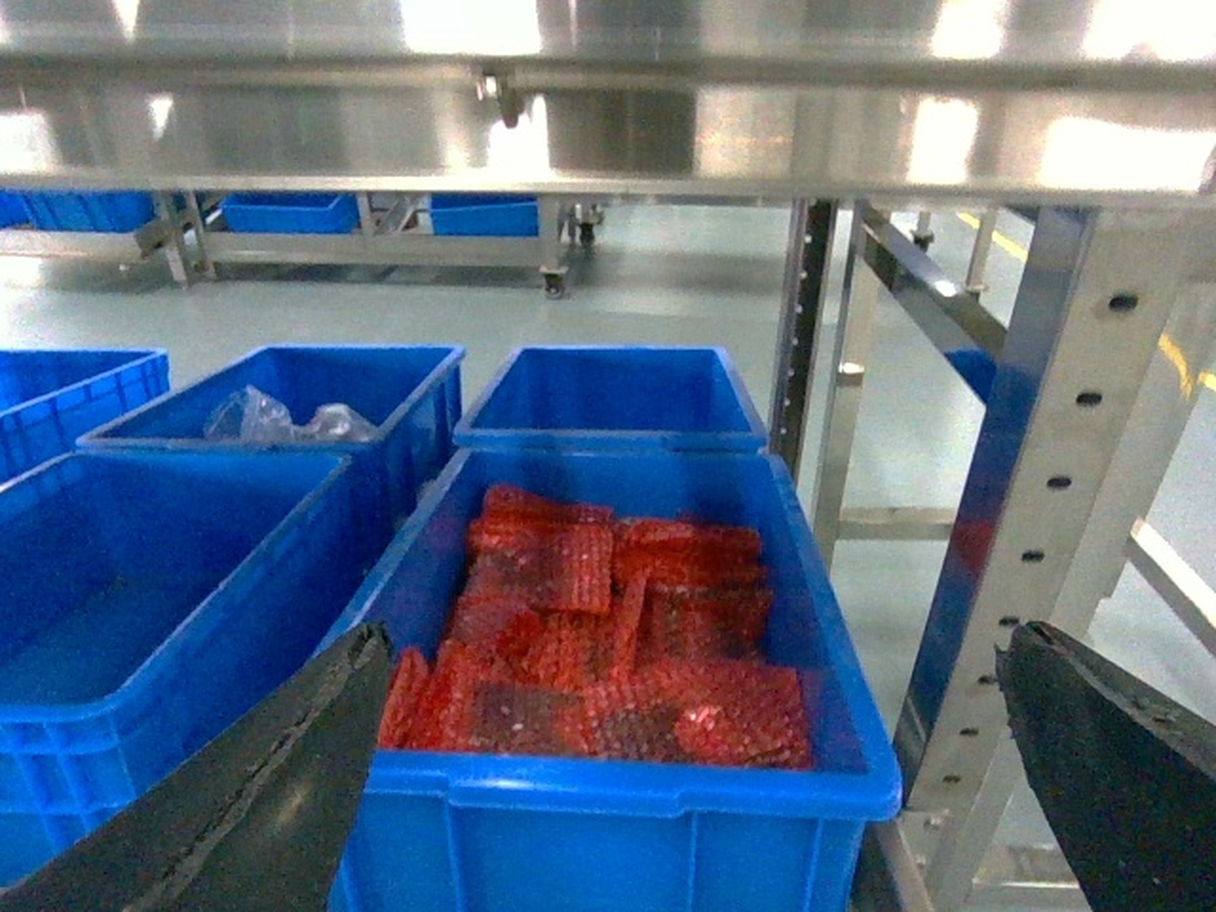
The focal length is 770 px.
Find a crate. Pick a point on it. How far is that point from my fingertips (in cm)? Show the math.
Where the fingertips would meet: at (687, 645), depth ≈ 10.1 cm
Crate: at (584, 398), depth ≈ 127.0 cm
Forward = object depth − fingertip depth = 127.0 − 10.1 = 116.9 cm
Right of the fingertips ≈ -6.8 cm
Down from the fingertips ≈ -14.7 cm
Total distance = √(forward² + right² + down²) = √(116.9² + (-6.8)² + (-14.7)²) = 118.0 cm
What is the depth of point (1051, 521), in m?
0.41
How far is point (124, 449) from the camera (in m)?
0.83
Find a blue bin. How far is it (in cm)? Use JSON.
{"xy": [78, 390], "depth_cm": 107.7}
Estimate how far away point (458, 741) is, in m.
0.49
